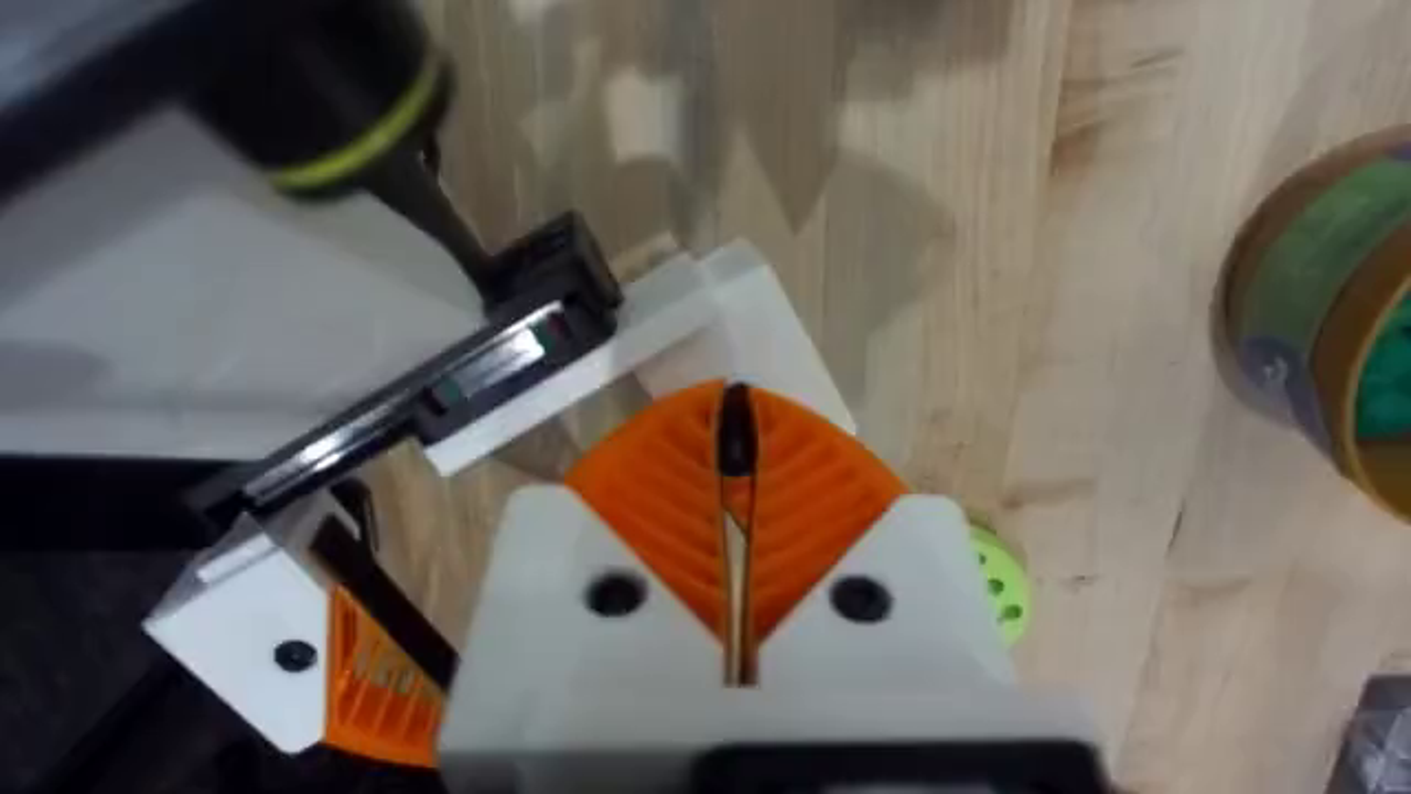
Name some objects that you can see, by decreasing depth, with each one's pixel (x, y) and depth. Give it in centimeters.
- lime green plastic disc: [1006, 578], 39.6 cm
- brown tape roll: [1308, 285], 28.9 cm

